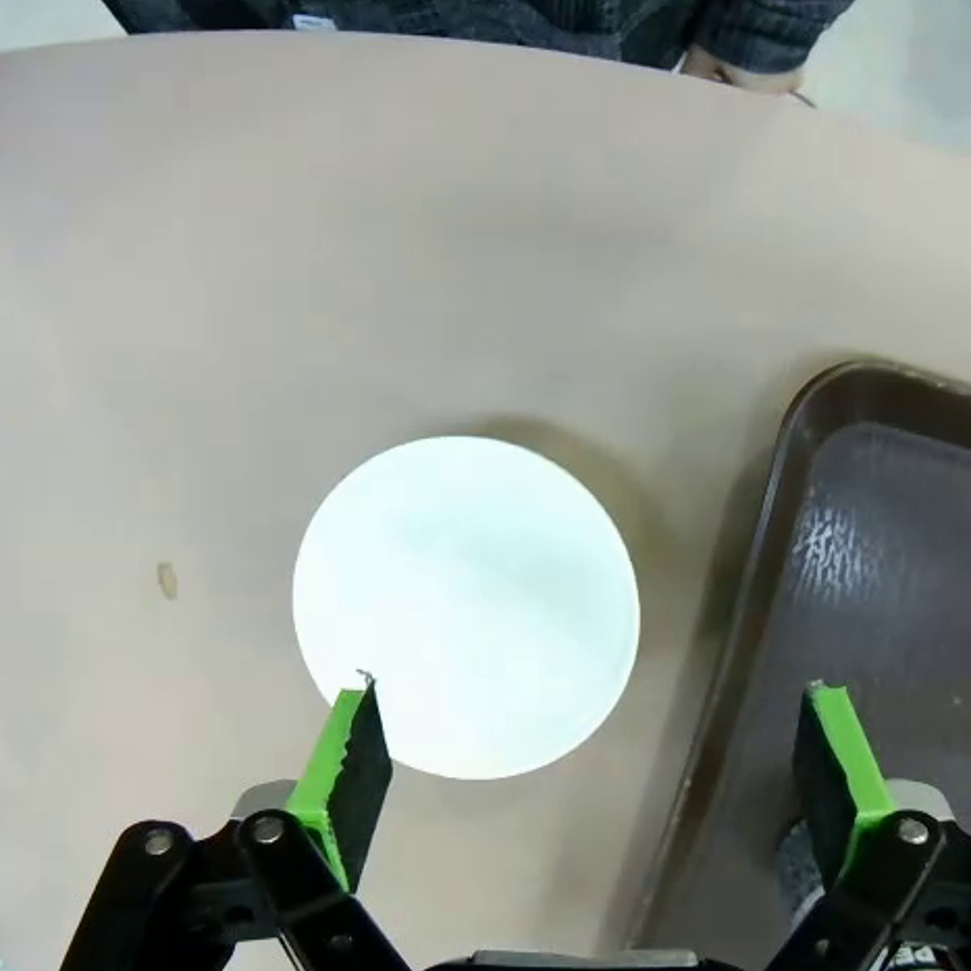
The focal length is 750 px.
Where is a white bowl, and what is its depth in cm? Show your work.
Position in the image: (462, 572)
Edge pixels: (335, 487), (602, 721)
Size in the image = √((602 − 335)² + (721 − 487)²) = 355 px
Actual size ≈ 11.3 cm
Depth = focal length × actual size / size in the image = 750 × 11.3 / 355 = 23.9 cm
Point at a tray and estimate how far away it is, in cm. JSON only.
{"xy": [930, 572], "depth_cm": 26.5}
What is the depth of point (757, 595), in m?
0.27
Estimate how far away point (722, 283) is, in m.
0.26
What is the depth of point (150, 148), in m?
0.27
